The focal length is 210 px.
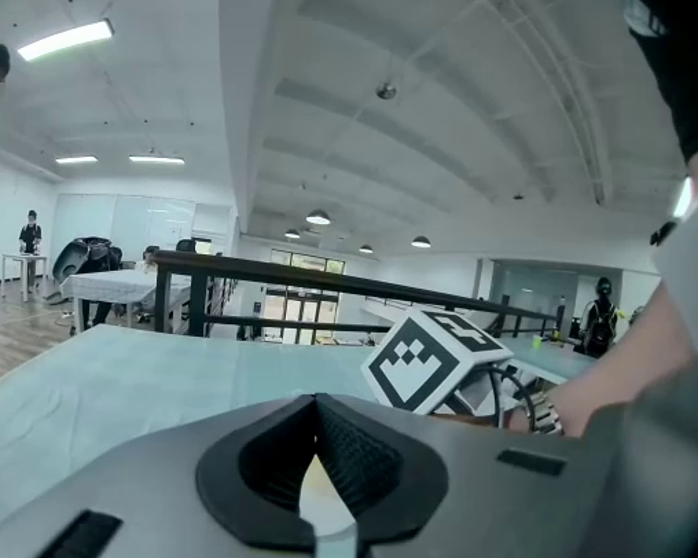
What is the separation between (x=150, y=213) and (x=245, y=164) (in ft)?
11.297

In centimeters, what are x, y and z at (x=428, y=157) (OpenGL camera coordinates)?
(156.2, 234.2, -372.4)

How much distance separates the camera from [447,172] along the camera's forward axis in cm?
408.0

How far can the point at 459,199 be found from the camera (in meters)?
4.990

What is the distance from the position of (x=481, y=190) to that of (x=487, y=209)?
3.060ft

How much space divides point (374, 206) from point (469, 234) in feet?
8.907

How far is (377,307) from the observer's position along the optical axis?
647.1 centimetres

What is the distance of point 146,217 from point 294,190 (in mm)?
3648

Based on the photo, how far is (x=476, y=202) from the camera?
16.358 feet

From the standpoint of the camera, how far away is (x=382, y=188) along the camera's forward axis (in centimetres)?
491.1

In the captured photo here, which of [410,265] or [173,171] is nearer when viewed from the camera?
[173,171]

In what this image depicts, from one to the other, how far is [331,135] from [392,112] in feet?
3.654

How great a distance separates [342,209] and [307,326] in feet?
17.953

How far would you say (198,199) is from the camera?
3.947 meters

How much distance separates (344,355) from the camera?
2.159 ft

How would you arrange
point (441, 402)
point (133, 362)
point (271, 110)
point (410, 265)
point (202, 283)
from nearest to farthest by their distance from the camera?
point (441, 402), point (133, 362), point (202, 283), point (271, 110), point (410, 265)

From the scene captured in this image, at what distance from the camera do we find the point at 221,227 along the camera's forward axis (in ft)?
14.132

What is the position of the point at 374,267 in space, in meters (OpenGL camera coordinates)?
(0.822, 0.381, -6.755)

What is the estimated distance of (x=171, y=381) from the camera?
0.926 feet

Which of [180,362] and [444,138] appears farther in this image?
[444,138]

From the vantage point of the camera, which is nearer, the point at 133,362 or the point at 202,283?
the point at 133,362

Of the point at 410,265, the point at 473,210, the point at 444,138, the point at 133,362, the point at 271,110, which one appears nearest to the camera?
the point at 133,362

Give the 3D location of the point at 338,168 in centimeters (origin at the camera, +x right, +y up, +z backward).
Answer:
(-16.9, 237.4, -422.9)
